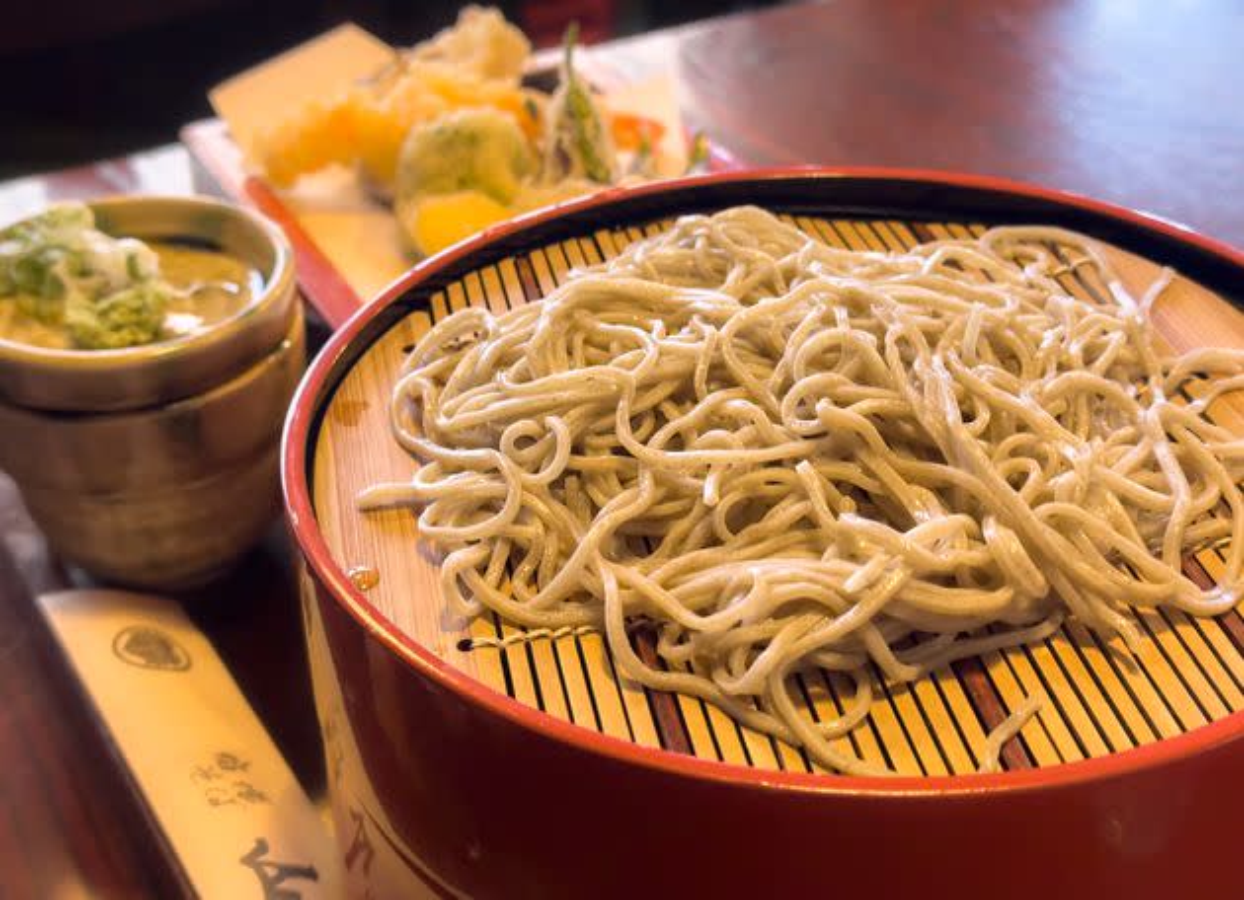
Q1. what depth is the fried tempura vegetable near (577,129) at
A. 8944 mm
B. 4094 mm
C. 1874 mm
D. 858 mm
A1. D

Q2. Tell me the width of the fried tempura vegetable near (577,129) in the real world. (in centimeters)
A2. 2.6 cm.

